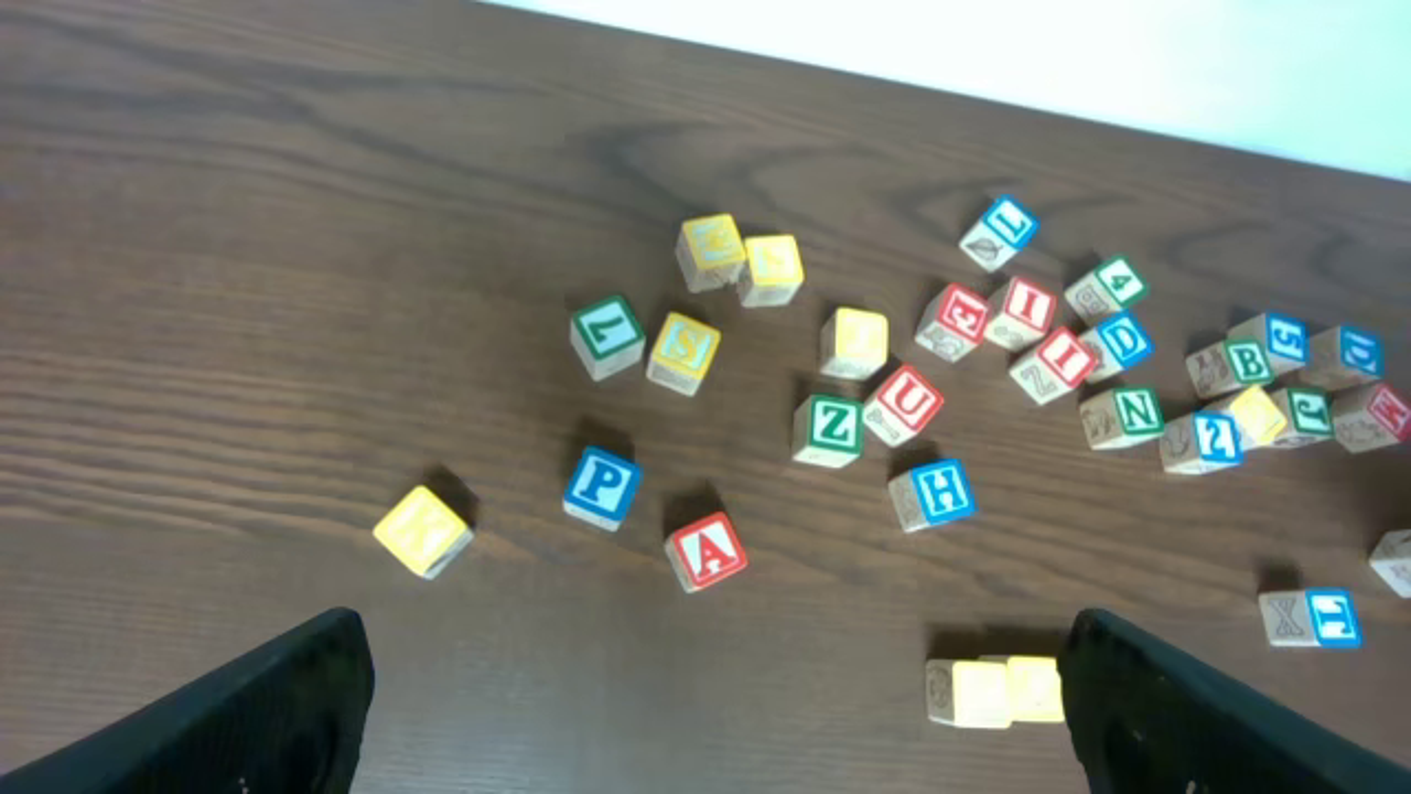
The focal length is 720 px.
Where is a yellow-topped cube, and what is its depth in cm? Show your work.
Position in the image: (772, 279)
Opposite edges: (770, 237), (770, 305)
Apparent size = 305 − 237 = 68 px
Physical size ≈ 3.9 cm
Depth = focal length × physical size ÷ apparent size = 720 × 3.9 ÷ 68 = 41.3 cm
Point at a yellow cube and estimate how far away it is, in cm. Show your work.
Position in the image: (424, 532)
Opposite edges: (397, 507), (448, 559)
Apparent size = √((448 − 397)² + (559 − 507)²) = 73 px
Physical size ≈ 3.4 cm
Depth = focal length × physical size ÷ apparent size = 720 × 3.4 ÷ 73 = 33.5 cm
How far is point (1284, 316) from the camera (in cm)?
50.5
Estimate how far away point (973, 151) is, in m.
0.501
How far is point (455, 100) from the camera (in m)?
0.439
